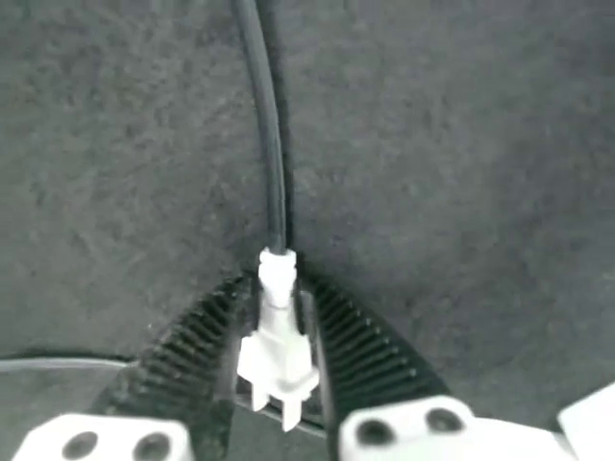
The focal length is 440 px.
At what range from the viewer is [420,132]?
0.320ft

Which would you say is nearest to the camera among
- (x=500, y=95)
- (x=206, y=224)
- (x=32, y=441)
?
(x=32, y=441)

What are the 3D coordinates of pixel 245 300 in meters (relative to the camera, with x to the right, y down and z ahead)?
(-0.014, 0.019, 0.111)

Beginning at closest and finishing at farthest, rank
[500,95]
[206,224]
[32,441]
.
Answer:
1. [32,441]
2. [500,95]
3. [206,224]

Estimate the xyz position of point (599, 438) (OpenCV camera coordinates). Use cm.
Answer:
(9.2, 6.6, 13.4)

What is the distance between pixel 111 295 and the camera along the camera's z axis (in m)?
0.126

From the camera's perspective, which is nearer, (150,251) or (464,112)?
(464,112)

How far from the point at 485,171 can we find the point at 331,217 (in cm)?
3.8

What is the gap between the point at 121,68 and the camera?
0.095 m

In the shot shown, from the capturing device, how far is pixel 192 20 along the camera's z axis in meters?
0.089

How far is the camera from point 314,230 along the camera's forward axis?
0.365 ft

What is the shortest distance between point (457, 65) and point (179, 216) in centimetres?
7.4

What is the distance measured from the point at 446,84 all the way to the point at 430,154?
0.016 meters

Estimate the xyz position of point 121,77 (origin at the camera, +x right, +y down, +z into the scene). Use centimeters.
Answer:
(-3.9, -3.2, 9.6)

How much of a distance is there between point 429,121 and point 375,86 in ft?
0.047

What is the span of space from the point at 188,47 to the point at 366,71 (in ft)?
0.123

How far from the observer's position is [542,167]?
0.100 meters

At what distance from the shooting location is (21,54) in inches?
3.69

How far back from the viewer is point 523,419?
14.1cm

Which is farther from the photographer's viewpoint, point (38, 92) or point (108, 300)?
point (108, 300)

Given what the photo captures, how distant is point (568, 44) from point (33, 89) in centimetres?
11.4

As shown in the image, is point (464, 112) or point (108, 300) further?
point (108, 300)

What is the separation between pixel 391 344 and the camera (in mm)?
98
